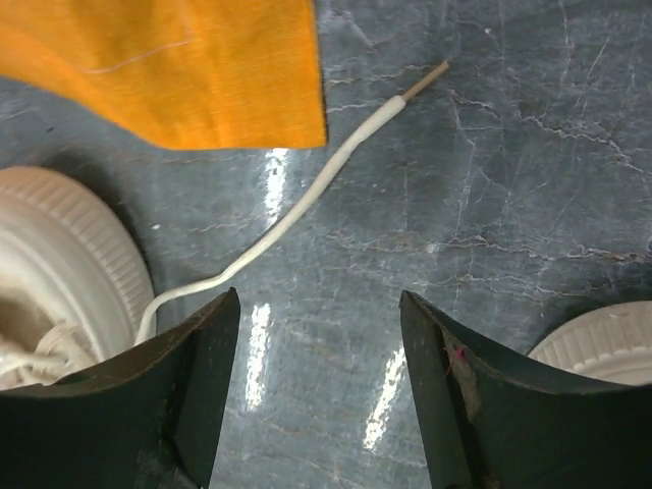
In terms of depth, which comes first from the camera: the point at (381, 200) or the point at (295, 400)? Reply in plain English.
Checking the point at (381, 200) against the point at (295, 400), the one with less depth is the point at (381, 200).
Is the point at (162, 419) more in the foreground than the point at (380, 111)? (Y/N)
Y
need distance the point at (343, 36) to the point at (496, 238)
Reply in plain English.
The distance separating the point at (343, 36) and the point at (496, 238) is roughly 10.0 centimetres.
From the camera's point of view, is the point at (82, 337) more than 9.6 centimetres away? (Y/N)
Y
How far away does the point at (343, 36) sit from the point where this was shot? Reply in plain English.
As far as I can tell, the point at (343, 36) is 14.6 centimetres from the camera.
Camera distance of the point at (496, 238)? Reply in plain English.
The estimated depth of the point at (496, 238) from the camera is 16.6 centimetres.
